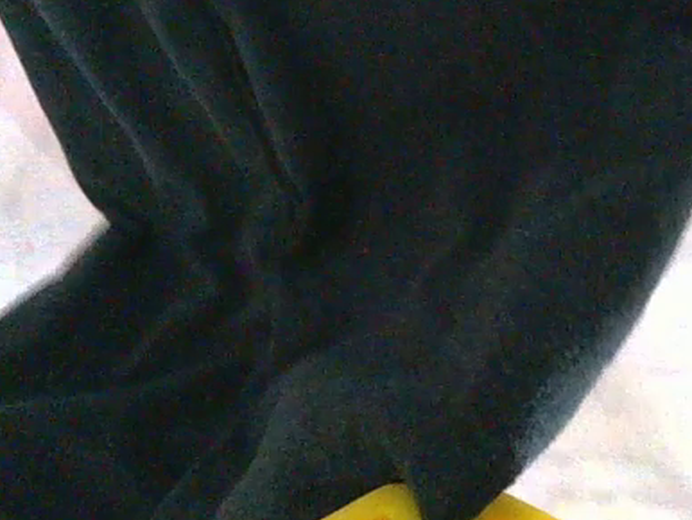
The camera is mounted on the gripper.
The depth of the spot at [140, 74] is 24 centimetres.
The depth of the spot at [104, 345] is 26 centimetres.
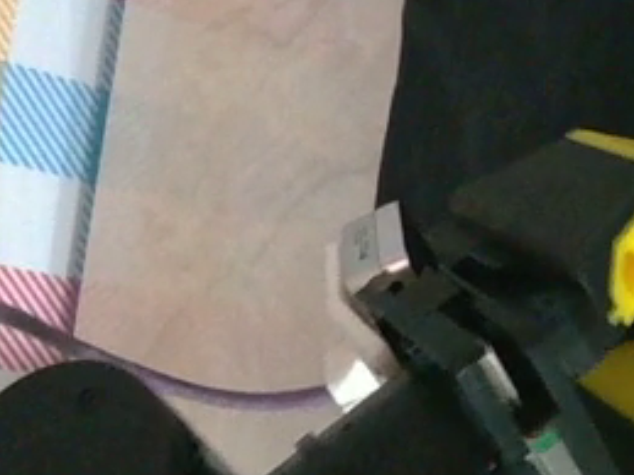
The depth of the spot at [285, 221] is 53 centimetres.
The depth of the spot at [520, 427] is 22 centimetres.
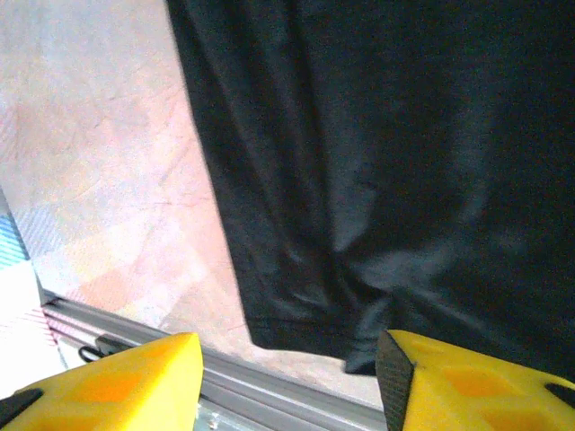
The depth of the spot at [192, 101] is 24 centimetres.
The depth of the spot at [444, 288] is 18 centimetres.
